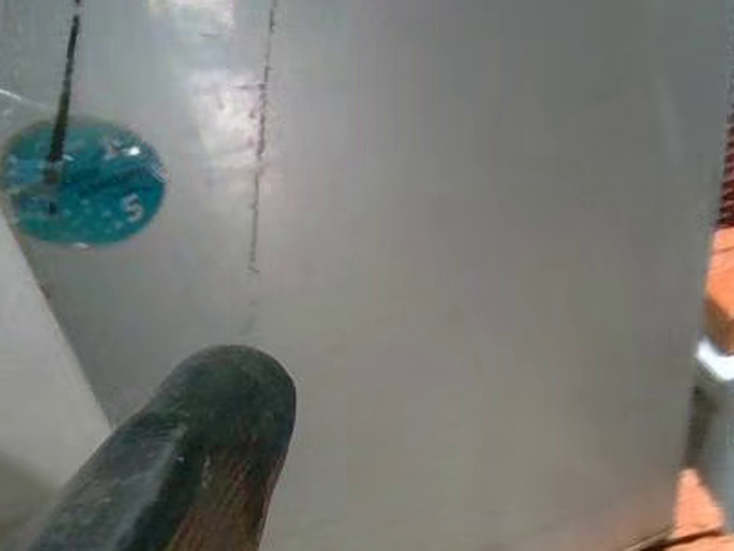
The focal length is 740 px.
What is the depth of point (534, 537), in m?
0.66
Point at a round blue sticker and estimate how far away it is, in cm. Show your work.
Pixel: (84, 188)
Edge pixels: (74, 243), (88, 121)
Size in the image = √((88 − 74)² + (243 − 121)²) = 123 px
True size ≈ 6.4 cm
Distance from the camera = focal length × true size / size in the image = 740 × 6.4 / 123 = 38.5 cm
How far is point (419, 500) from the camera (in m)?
0.57
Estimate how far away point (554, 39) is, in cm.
41.3
